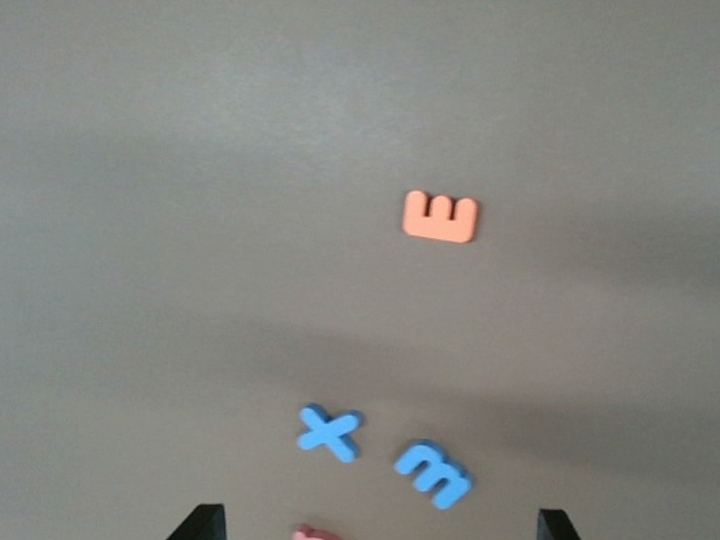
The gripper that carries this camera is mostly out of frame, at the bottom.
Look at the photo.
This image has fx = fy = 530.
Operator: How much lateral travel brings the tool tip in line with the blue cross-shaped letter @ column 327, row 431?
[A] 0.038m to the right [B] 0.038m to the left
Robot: B
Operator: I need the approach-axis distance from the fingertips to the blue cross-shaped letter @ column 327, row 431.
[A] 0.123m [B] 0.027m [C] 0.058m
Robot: A
